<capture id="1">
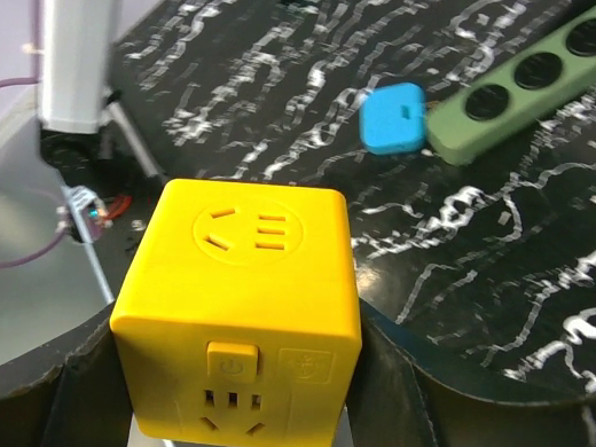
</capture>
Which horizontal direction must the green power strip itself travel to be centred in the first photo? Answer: left
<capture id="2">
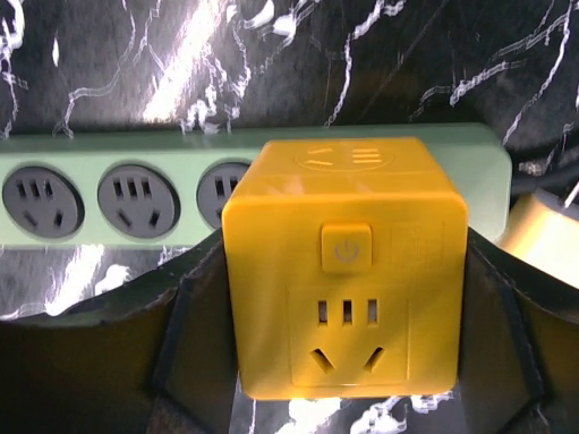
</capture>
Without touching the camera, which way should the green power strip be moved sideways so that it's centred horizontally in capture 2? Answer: left
